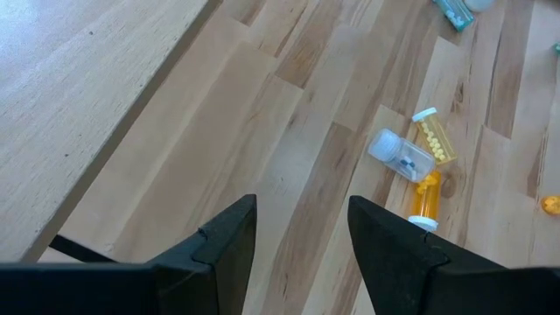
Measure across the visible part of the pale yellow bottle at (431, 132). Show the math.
True size ≈ 6.7 cm
Endpoints: (422, 110), (445, 164)
Size in pixels = √((445 - 422)² + (164 - 110)²) = 59 px
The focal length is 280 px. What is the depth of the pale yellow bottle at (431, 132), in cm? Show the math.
Depth = focal length × true size / size in pixels = 280 × 6.7 / 59 = 31.8 cm
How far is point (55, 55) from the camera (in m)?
0.134
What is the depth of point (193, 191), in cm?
27.3
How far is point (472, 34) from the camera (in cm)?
39.7
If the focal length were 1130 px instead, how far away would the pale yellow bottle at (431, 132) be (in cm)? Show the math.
Depth = focal length × true size / size in pixels = 1130 × 6.7 / 59 = 128.3 cm
